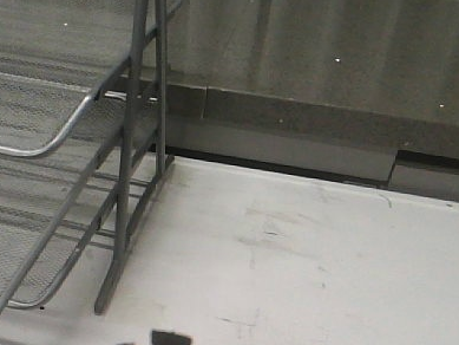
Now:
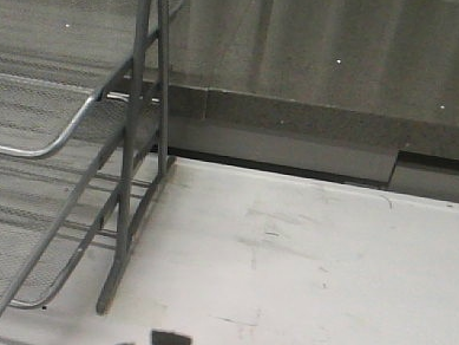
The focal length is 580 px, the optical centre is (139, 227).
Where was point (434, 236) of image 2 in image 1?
[434, 236]
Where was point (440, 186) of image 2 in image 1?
[439, 185]
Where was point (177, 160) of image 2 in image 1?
[176, 159]
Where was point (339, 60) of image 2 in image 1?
[337, 59]
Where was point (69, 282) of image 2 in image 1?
[67, 282]
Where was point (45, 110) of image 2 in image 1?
[43, 109]
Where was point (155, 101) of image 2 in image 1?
[153, 100]
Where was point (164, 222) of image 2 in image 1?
[163, 222]
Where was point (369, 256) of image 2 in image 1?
[369, 256]
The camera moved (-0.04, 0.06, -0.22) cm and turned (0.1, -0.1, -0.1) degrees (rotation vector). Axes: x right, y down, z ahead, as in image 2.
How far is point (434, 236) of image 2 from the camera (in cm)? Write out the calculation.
In image 1: (434, 236)
Lens distortion: small
Without the rotation = (434, 236) rotated by (-0.1, 0.1, 0.1) degrees = (435, 238)
Shift in y = 238 - 236 = 2 px, too small to triangulate
Estimated depth ≈ 61.1 cm
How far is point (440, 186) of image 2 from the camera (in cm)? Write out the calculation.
In image 1: (439, 185)
Lens distortion: small
Without the rotation = (439, 185) rotated by (-0.1, 0.1, 0.1) degrees = (440, 187)
Shift in y = 187 - 186 = 1 px, too small to triangulate
Estimated depth ≈ 66.4 cm
